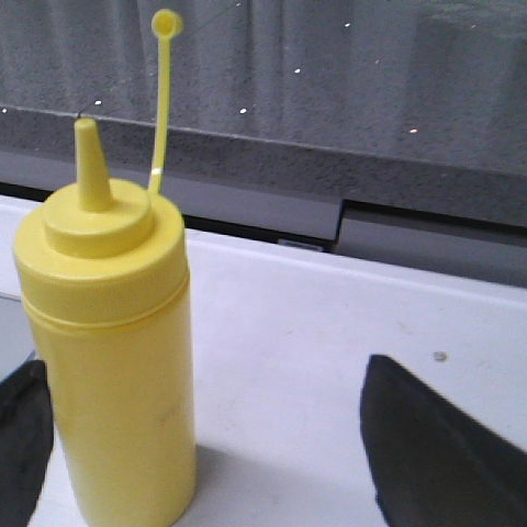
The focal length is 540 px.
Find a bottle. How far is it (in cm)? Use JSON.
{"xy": [100, 253], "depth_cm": 17.7}
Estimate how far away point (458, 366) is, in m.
0.351
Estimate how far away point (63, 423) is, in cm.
22.3
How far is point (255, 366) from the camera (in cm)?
35.4
